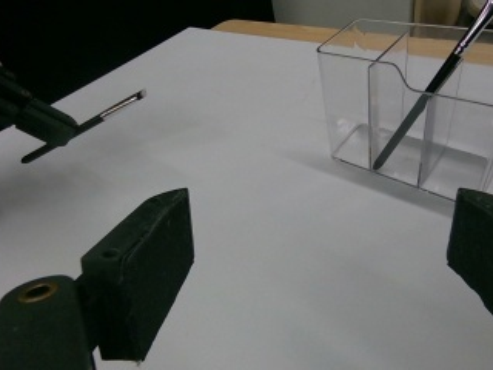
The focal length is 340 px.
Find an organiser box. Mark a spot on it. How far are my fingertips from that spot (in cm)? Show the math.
Where the fingertips would meet: at (316, 204), depth ≈ 11.2 cm
Organiser box: at (382, 57), depth ≈ 22.5 cm
Ahead = object depth − fingertip depth = 22.5 − 11.2 = 11.3 cm
Right of the fingertips ≈ 5.3 cm
Down from the fingertips ≈ -9.2 cm
Total distance = √(ahead² + right² + down²) = √(11.3² + 5.3² + (-9.2)²) = 15.5 cm
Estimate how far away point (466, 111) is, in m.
0.193
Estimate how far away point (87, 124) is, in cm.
31.2
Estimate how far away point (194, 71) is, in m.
0.495
